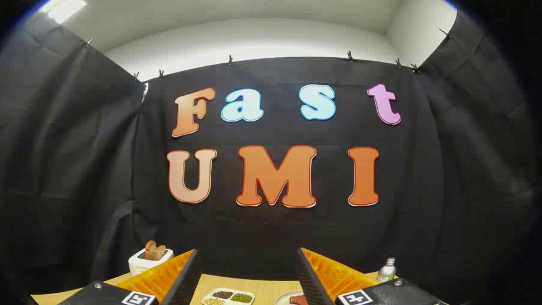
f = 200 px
> Can you tell how far the toaster at column 150, row 257 is from the camera, in cm? Digits only.
48.9
> Depth reading at the bottle at column 387, row 270, in cm? Digits only.
41.4
> Where along the depth axis is the point at column 168, row 226, counting from the camera, in cm? Digits only.
85.6
> depth from camera for the divided dish at column 228, row 299
(in cm) Digits only.
46.6
> Which of the point at column 159, row 74 and the point at column 250, row 178 is the camera farther from?
point at column 159, row 74
> The divided dish at column 228, row 299 to the toaster at column 150, row 257, how far, in cm? Digits only.
32.1
> How far does the camera sit from the point at column 228, row 168, in cm? Digits only.
88.1
> What's the depth of the point at column 368, row 135 in this frame, in cm? Digits only.
83.7
